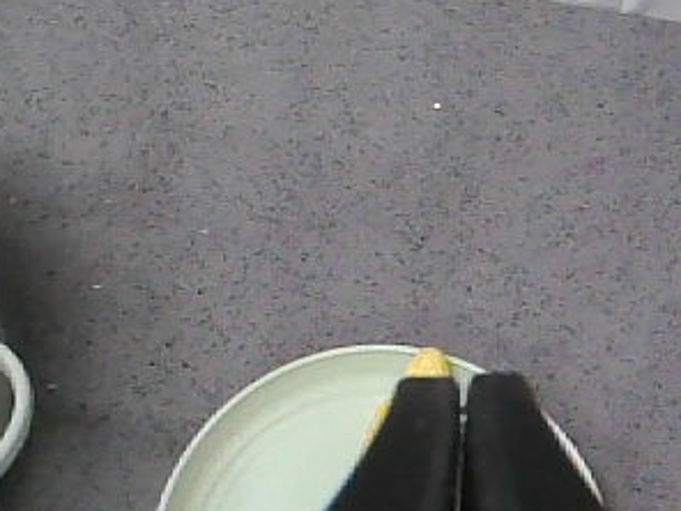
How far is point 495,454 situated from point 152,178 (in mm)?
560

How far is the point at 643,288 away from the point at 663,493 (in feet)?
0.39

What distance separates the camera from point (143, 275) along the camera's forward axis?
0.60m

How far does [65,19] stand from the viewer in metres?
0.71

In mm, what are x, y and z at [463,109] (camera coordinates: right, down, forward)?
(75, -89, 692)

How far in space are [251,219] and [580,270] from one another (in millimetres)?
183

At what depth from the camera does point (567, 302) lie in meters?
0.61

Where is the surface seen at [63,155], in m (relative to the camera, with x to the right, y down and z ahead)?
(-0.151, -0.056, 0.647)

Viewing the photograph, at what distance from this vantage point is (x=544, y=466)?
9.6 cm

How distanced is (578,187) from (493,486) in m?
0.58

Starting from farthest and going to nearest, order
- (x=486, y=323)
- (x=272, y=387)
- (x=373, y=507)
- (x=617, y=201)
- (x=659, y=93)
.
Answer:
(x=659, y=93) → (x=617, y=201) → (x=486, y=323) → (x=272, y=387) → (x=373, y=507)

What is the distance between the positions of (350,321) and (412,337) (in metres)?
0.03

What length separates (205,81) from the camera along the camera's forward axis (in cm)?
68.8

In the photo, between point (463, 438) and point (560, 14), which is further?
point (560, 14)

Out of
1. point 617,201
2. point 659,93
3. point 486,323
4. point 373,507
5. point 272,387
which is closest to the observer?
point 373,507

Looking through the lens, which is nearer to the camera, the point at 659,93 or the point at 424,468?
the point at 424,468

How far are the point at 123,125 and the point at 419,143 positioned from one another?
0.17m

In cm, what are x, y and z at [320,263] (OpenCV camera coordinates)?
(-1.0, 0.4, 61.6)

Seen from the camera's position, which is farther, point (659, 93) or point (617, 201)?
point (659, 93)

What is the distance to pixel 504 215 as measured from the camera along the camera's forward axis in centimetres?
64.6

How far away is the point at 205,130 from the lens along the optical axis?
0.67 m

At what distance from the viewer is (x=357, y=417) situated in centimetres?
54.7

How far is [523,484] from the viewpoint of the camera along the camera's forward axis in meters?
0.09
